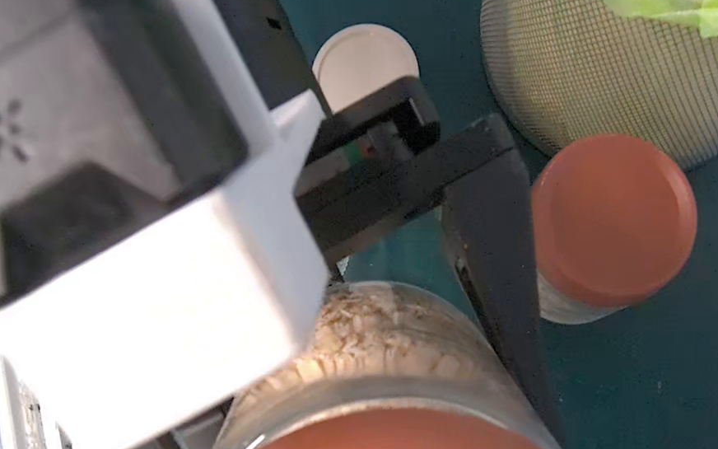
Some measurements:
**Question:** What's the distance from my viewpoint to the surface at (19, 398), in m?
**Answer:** It's 0.398m away.

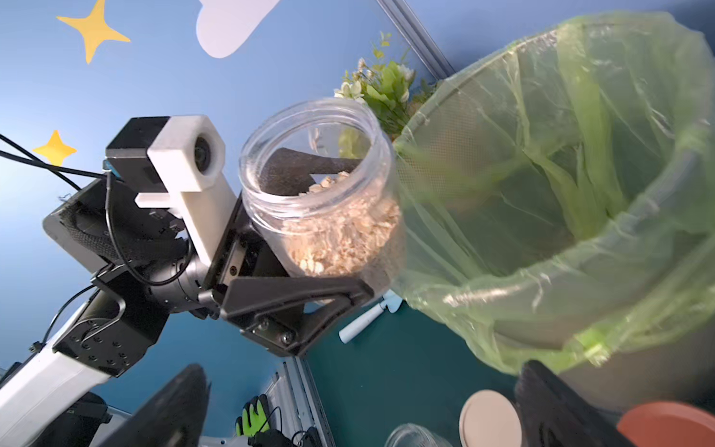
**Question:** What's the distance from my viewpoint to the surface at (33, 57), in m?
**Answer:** It's 0.500m away.

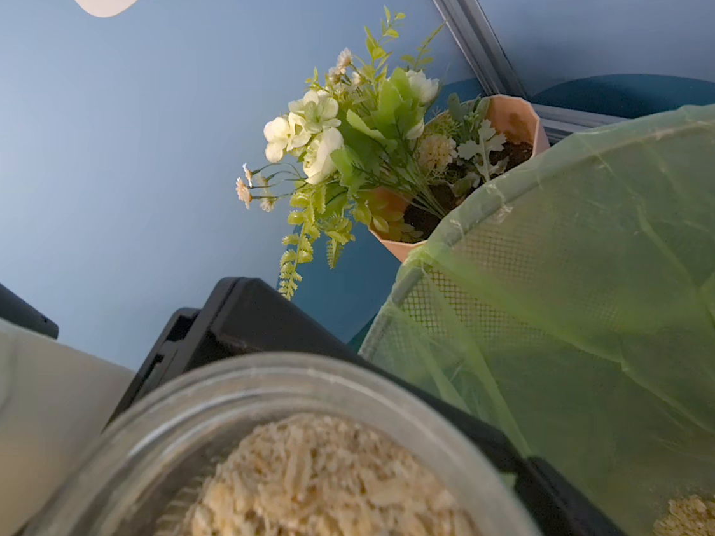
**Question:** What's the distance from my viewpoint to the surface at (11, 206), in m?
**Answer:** It's 0.464m away.

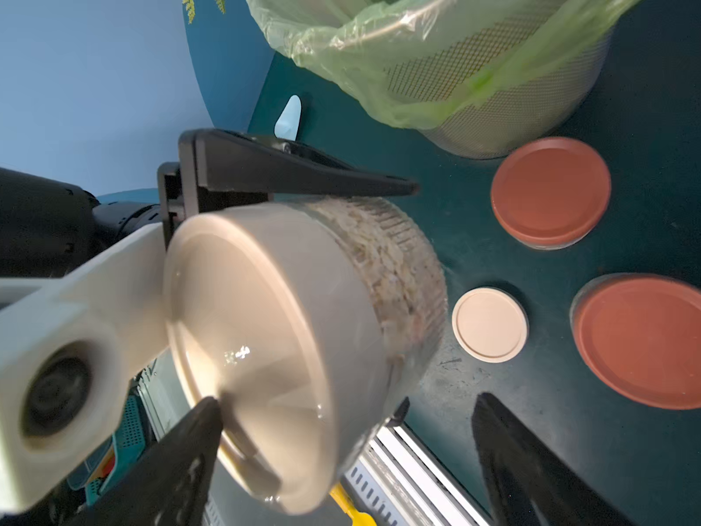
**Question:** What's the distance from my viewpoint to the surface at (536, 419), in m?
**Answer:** It's 0.341m away.

